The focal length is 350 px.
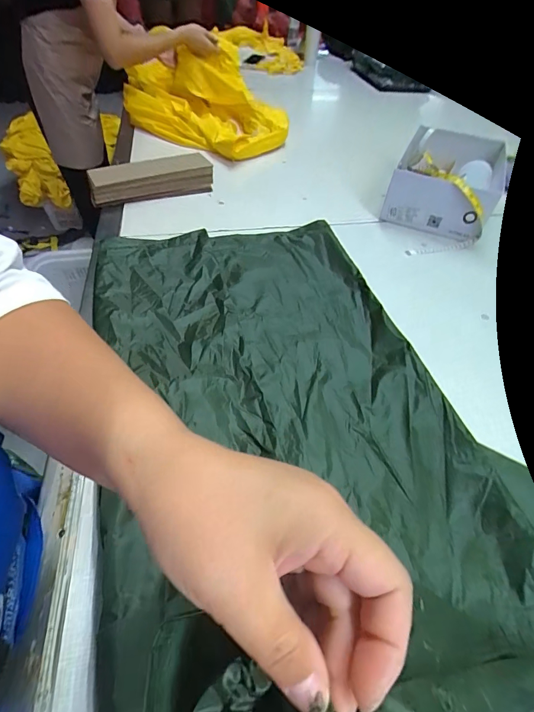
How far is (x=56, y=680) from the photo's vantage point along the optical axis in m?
0.310

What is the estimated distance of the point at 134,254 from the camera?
0.704 meters

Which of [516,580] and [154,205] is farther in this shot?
[154,205]

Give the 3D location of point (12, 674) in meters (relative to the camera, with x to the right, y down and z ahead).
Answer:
(-0.221, 0.277, 0.306)

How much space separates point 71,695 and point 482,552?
42.5 cm

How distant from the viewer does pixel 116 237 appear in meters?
0.726

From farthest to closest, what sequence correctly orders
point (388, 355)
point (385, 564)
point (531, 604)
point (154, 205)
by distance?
point (154, 205) → point (388, 355) → point (531, 604) → point (385, 564)

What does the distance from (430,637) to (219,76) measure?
1432 mm

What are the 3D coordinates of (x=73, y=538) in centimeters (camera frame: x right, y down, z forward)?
(-20.9, 19.7, 38.1)

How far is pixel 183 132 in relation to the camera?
1104 millimetres

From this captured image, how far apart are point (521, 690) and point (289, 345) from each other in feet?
1.462

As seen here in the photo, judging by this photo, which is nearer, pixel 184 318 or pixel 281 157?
pixel 184 318

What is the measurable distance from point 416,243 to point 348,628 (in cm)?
88.3

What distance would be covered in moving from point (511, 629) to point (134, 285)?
2.269ft

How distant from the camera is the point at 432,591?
1.136 ft

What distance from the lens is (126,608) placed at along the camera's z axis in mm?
309

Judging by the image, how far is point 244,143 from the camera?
1113 millimetres

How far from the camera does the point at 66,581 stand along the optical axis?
1.172ft

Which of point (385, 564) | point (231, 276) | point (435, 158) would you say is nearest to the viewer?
point (385, 564)

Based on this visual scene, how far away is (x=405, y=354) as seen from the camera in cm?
56.1

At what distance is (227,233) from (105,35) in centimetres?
68.0

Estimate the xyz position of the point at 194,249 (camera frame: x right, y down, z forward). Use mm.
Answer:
(-153, -225, 743)
